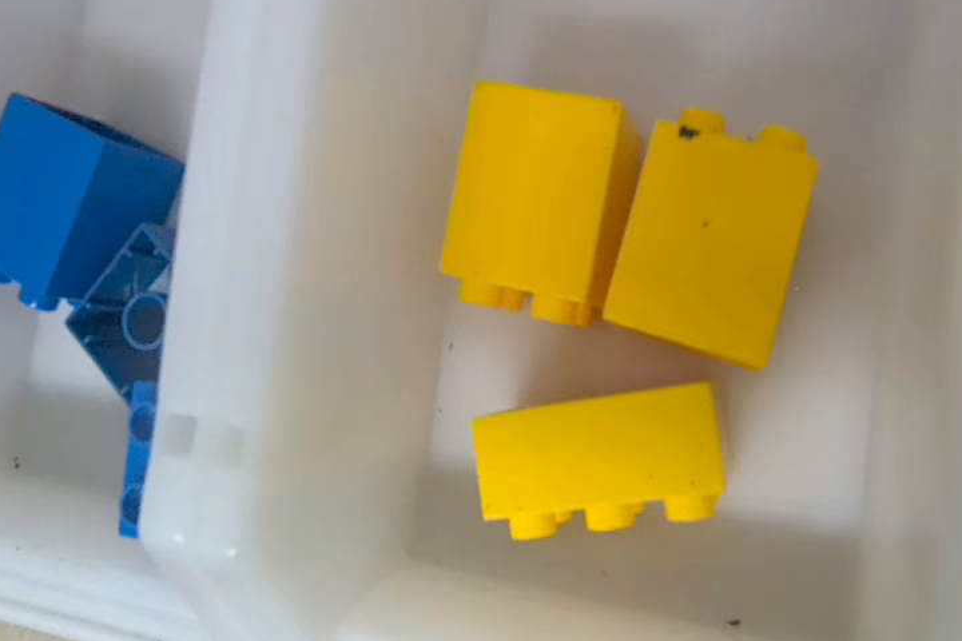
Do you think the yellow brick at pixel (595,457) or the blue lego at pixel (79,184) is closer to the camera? The yellow brick
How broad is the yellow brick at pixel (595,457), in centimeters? Around 2.4 centimeters
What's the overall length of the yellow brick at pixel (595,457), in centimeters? Around 4.8 centimeters
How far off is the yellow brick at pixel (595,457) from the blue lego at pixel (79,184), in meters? Around 0.137 meters
